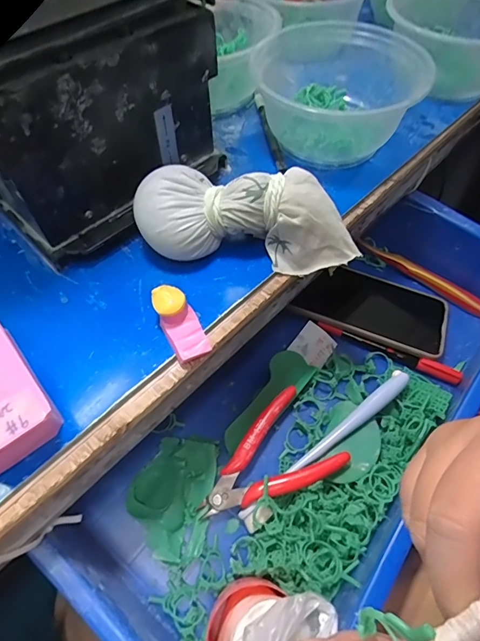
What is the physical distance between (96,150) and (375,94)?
250 millimetres

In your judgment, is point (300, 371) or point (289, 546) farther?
point (300, 371)

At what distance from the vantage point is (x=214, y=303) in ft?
0.865

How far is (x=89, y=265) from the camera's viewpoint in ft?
0.934

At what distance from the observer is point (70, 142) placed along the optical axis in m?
0.233

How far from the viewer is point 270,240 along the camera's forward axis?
0.902ft

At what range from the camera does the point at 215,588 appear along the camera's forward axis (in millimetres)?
293

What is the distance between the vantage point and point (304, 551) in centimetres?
30.3

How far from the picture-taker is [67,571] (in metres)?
0.238

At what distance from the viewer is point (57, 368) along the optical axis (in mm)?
239

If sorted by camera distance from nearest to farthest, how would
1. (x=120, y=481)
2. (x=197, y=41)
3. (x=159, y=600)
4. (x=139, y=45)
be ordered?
(x=139, y=45)
(x=197, y=41)
(x=159, y=600)
(x=120, y=481)

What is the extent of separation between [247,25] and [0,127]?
29.2 centimetres

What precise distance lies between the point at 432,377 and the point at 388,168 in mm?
194

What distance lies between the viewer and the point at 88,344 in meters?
0.248

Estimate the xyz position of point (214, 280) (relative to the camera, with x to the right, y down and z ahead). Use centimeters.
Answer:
(-1.8, -2.7, 27.4)

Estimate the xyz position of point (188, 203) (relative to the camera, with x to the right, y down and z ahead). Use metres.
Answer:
(-0.033, -0.074, 0.257)

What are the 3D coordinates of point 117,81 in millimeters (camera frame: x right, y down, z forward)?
(-70, -136, 229)

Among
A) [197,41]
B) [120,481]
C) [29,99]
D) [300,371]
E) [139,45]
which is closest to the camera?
[29,99]

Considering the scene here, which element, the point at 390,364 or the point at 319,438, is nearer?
the point at 319,438

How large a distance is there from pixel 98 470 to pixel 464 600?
7.86 inches

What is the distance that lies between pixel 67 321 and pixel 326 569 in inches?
9.83

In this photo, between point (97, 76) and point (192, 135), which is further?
point (192, 135)

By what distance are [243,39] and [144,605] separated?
0.487 meters
